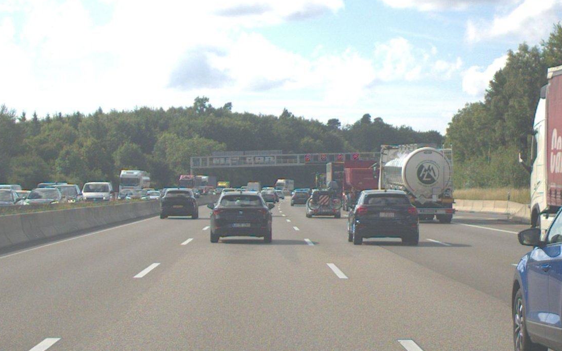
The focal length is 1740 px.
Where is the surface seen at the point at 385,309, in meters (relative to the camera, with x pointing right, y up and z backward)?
(1.31, -1.67, -21.93)

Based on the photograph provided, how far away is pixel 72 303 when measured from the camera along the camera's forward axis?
22489mm

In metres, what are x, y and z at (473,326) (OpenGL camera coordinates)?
(2.11, -1.65, -19.18)

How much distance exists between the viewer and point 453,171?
257 feet

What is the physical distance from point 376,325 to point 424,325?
531 millimetres

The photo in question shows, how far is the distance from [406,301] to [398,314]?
241cm

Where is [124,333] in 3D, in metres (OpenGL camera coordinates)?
(-1.62, -1.64, -18.08)

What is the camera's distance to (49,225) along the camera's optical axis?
5028 cm

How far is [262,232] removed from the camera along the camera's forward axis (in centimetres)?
4772

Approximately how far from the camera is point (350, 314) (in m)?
20.9

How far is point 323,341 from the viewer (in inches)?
679

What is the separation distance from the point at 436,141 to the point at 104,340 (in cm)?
6229

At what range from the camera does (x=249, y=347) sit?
652 inches

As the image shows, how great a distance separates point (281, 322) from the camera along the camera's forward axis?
19.6 metres

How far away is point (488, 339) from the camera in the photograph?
1758 cm

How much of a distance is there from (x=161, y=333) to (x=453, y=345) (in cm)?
317
